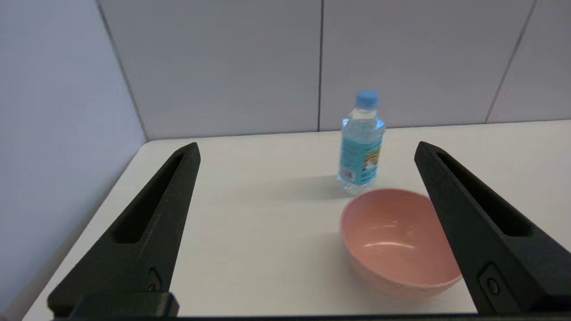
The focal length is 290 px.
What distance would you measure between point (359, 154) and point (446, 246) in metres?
0.175

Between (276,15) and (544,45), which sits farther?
(544,45)

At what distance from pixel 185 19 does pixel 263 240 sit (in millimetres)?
430

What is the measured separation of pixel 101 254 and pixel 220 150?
0.582 meters

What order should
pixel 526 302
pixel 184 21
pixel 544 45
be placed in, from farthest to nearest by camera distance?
1. pixel 544 45
2. pixel 184 21
3. pixel 526 302

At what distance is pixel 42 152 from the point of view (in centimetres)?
40.6

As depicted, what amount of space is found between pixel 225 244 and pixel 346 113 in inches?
16.15

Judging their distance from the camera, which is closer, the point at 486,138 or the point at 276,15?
the point at 276,15

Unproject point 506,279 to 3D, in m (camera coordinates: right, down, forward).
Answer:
(0.053, 0.028, 0.070)

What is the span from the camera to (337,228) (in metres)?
0.442

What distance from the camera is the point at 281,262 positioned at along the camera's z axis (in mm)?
396

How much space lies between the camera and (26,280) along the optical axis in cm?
38.4

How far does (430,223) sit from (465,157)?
280mm

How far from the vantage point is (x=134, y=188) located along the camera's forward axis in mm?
539

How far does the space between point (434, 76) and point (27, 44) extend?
0.713 metres

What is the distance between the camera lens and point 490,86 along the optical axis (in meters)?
0.648

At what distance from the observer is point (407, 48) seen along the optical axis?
0.588 meters

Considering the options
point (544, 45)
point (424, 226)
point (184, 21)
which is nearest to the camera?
point (424, 226)

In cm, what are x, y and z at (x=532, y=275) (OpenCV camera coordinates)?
(5.4, 2.4, 6.3)

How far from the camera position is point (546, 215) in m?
0.446

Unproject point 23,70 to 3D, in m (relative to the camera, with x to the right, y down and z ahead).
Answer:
(-0.352, -0.124, 0.377)

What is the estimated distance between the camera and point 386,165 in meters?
0.570
